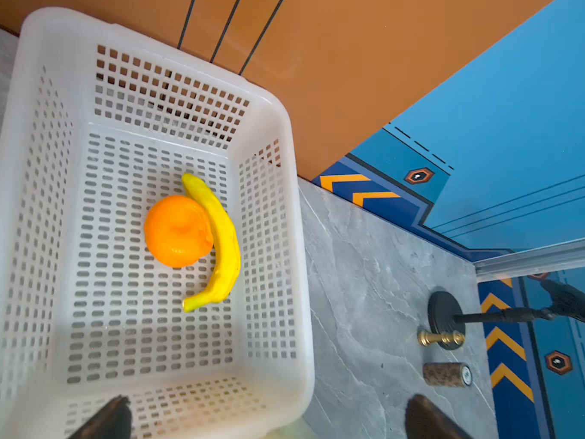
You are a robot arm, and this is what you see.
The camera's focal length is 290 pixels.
Q: what sideways move puts the gripper in line with the white basket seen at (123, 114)?
A: 173 mm to the left.
Q: Along the gripper's forward direction, how far do the fingertips have left to the white basket?
A: 308 mm.
Q: Quick one: fingertip distance to the banana?
A: 266 mm.
Q: The orange closer than 100 mm to the fingertips? (Y/N)
A: N.
